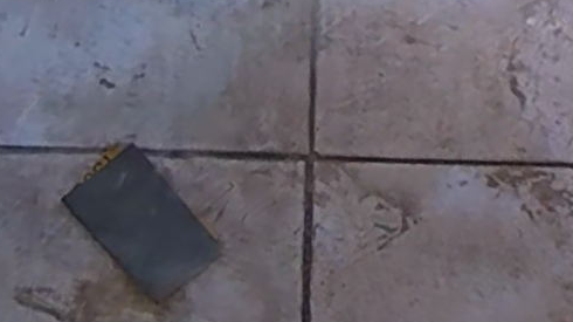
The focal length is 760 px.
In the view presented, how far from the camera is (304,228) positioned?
1.975ft

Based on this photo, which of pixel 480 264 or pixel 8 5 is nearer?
pixel 480 264

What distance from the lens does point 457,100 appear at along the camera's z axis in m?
0.618

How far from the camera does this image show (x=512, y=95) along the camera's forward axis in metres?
0.619

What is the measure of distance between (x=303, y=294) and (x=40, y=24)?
31.7 cm

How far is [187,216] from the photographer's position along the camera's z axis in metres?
0.603

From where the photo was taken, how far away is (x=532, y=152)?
1.994 feet

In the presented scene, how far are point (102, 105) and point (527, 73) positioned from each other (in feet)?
1.158

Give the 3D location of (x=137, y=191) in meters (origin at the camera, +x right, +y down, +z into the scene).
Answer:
(-0.119, 0.024, 0.609)

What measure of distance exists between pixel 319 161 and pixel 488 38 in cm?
17.7

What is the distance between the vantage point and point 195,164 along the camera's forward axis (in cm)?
61.5

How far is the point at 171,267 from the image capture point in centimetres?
58.9

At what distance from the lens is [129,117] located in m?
0.621

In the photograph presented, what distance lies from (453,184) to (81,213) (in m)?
0.298

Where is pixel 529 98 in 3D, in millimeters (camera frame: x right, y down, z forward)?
(200, -51, 617)

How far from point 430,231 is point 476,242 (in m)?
0.037

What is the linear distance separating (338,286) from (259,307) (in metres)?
0.064

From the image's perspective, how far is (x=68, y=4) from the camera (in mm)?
644

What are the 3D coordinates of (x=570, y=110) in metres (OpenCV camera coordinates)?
(0.233, -0.041, 0.615)
